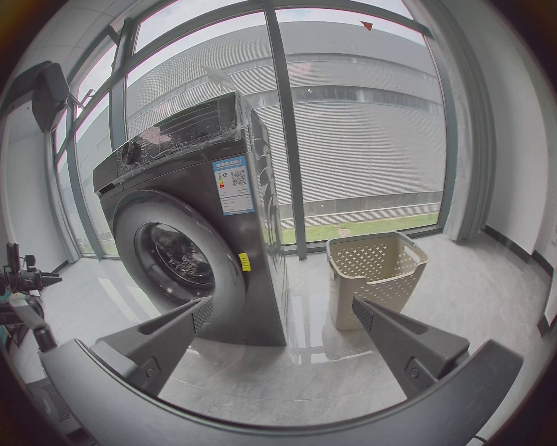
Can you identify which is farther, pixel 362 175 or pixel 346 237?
pixel 362 175

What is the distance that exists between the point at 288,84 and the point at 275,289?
101.2 cm

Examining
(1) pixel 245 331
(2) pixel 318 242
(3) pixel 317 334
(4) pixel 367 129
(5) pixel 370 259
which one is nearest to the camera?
(1) pixel 245 331

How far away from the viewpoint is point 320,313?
26.14 inches

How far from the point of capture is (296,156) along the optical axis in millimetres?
832

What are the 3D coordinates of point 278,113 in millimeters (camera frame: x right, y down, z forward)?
(2, -709, 849)

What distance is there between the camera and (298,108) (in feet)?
2.601

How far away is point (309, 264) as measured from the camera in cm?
103.0

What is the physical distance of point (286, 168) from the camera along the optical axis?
3.176 feet

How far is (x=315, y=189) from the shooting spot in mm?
1008

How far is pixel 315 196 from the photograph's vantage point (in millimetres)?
1026

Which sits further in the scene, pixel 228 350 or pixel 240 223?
pixel 228 350

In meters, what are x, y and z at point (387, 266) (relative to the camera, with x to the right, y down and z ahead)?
(0.550, 0.222, 0.648)

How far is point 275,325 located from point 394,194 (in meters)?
1.223

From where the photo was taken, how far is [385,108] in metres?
0.741

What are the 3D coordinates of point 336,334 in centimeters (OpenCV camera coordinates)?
(25.2, 48.7, 54.4)

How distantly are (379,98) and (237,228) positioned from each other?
3.992ft

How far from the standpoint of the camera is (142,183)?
282mm

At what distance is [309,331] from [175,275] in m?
0.610

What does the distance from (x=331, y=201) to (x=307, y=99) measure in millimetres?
701

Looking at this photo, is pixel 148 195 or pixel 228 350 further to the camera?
pixel 228 350

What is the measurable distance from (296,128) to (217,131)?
68.9cm

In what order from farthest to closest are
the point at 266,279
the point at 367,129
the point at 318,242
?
the point at 318,242, the point at 367,129, the point at 266,279
